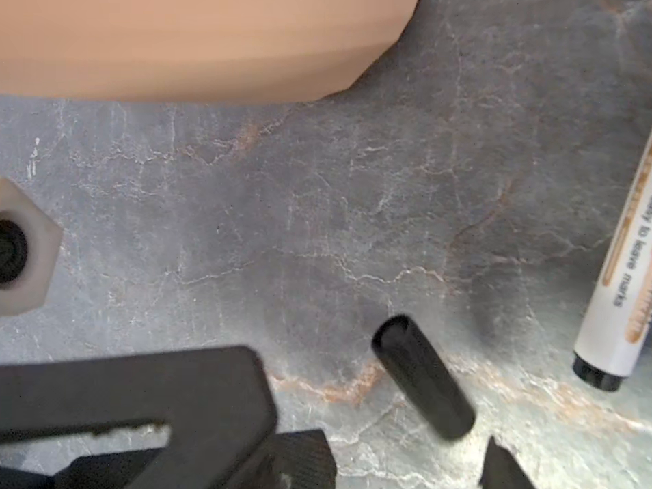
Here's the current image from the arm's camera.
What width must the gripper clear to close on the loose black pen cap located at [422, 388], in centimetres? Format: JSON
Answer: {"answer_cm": 1.7}
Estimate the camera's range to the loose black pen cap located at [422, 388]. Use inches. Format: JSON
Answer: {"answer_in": 6.0}
